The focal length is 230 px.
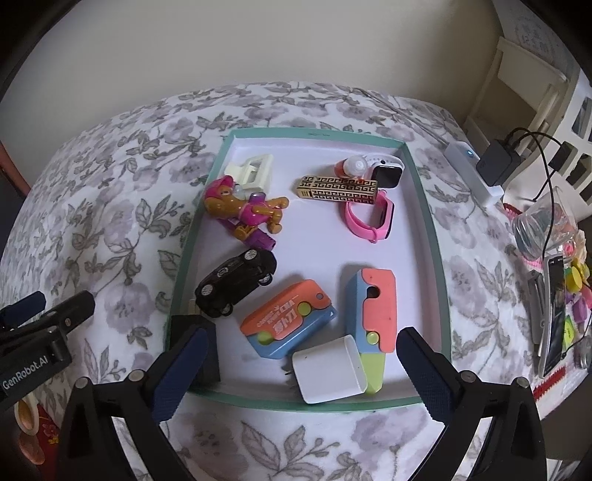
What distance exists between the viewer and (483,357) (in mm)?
167

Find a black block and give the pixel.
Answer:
[210,353]

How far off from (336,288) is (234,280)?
0.087m

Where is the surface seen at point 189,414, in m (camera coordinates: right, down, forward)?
(-0.096, 0.134, 0.148)

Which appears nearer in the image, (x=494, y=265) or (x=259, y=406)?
(x=259, y=406)

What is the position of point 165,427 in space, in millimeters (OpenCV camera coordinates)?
(-123, 153, 139)

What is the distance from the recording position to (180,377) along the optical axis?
0.243ft

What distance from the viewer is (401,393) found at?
0.157m

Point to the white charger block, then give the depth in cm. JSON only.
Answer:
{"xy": [327, 373], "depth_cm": 13.7}

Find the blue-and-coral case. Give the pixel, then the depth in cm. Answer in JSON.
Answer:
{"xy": [370, 310], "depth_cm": 16.9}

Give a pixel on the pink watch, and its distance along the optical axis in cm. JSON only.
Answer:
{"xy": [370, 218], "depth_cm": 22.7}

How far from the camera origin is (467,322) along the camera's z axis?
0.603ft

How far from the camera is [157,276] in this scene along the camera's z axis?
202mm

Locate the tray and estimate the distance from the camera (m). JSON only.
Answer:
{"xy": [429, 236], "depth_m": 0.200}

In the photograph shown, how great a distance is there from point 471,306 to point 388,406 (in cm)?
14.6

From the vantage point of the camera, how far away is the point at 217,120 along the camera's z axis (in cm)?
31.2

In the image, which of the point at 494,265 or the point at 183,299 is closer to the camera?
the point at 183,299

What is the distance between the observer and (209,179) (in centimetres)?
21.5

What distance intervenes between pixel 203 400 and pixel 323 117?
40.2cm

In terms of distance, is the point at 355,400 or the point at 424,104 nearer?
the point at 355,400

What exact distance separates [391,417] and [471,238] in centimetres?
22.6

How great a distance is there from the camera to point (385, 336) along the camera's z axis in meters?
0.160
